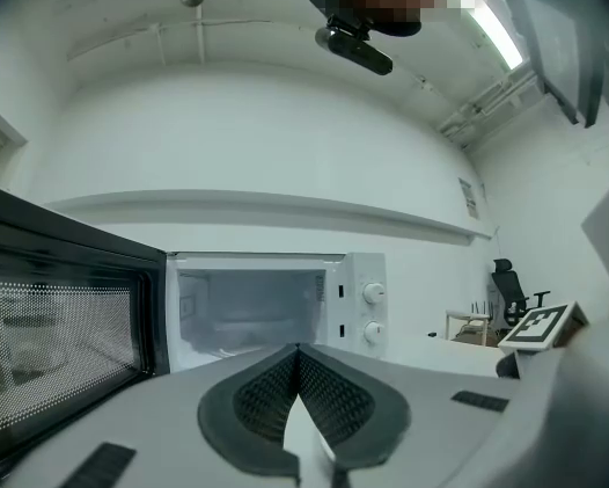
For this photo, is the empty microwave at x=257, y=308 or the spot at pixel x=314, y=246 closer to the camera? Reply in plain English. Answer: The empty microwave at x=257, y=308 and the spot at pixel x=314, y=246 differ in depth, and the closer of them is the empty microwave at x=257, y=308.
